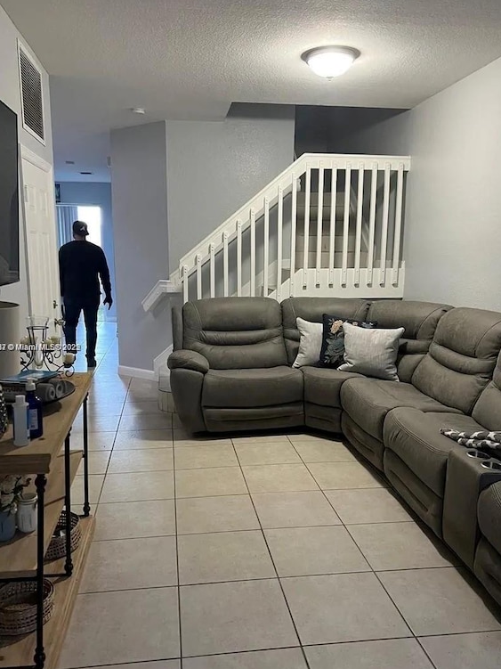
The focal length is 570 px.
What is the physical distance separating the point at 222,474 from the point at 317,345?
4.39 ft

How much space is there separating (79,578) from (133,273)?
3879 mm

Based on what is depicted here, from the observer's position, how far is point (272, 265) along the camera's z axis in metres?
5.17

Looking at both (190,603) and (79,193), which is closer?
(190,603)

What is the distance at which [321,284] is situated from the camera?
484 cm

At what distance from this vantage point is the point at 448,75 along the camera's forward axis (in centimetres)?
383

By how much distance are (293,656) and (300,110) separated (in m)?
5.88

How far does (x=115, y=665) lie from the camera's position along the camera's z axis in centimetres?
179

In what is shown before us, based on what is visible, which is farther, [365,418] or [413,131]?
[413,131]

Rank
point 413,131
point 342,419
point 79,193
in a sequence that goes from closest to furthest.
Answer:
point 342,419
point 413,131
point 79,193

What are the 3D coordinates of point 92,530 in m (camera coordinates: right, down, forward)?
(-0.72, 0.89, 2.56)

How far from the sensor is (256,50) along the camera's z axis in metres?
3.33

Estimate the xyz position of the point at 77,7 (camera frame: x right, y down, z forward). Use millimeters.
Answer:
(-826, -1562, 2745)

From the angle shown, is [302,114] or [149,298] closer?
[149,298]

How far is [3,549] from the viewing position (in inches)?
70.7

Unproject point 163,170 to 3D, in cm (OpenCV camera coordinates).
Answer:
(-81, -152, 529)

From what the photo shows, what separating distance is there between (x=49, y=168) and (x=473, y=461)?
10.4ft

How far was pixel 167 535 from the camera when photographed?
102 inches

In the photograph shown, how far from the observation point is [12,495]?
183 centimetres

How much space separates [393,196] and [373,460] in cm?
272

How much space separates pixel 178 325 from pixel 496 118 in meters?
2.54

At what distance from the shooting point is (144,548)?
2477mm

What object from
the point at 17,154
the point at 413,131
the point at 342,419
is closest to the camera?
the point at 17,154
